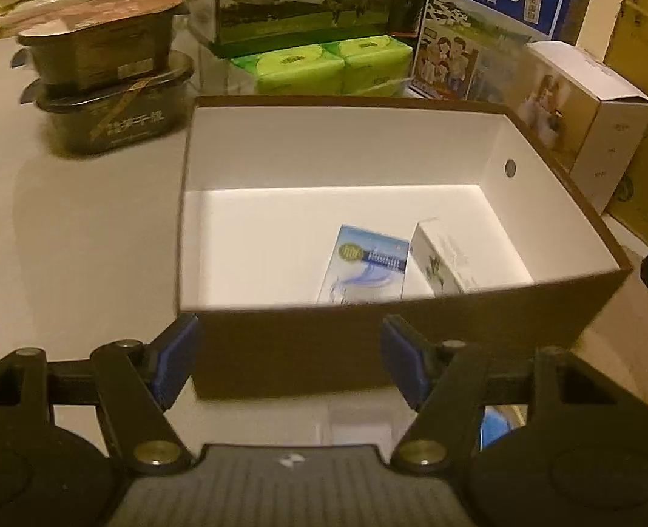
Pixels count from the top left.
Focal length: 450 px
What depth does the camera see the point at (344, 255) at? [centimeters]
Roughly 38.0 cm.
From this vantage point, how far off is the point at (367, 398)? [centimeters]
33.9 cm or so.
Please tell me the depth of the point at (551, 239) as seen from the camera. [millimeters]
Roughly 406 mm.
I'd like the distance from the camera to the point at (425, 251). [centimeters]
Somewhere near 41.8 cm.
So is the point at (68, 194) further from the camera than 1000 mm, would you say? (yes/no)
no
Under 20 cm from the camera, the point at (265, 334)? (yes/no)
no
